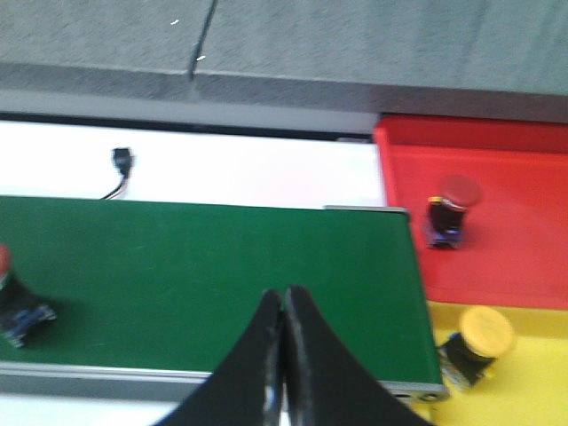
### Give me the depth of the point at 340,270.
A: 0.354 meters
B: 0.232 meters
A

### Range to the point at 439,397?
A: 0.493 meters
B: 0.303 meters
B

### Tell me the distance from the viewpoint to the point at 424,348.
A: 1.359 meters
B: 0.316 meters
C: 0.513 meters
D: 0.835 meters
B

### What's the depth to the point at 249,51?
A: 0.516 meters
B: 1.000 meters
A

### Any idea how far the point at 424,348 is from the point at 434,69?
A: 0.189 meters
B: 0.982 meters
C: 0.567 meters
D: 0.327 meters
D

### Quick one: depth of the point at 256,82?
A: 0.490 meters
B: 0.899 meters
A

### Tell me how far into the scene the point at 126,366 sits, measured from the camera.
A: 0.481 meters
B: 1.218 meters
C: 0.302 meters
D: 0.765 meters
C

